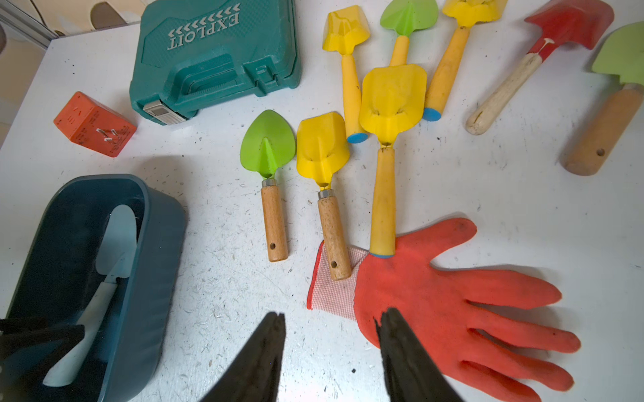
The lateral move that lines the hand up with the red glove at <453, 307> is 113 millimeters right.
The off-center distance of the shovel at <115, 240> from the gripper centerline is 293 millimeters left.
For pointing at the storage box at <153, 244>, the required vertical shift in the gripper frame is down.
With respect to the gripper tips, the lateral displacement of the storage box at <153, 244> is 195 millimeters left.
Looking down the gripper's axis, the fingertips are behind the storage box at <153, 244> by 138 millimeters.
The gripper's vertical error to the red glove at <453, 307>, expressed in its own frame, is 87 millimeters down.
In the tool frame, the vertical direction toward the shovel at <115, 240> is down.
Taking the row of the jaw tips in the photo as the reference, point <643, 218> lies above it.
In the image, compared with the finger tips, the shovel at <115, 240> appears higher.
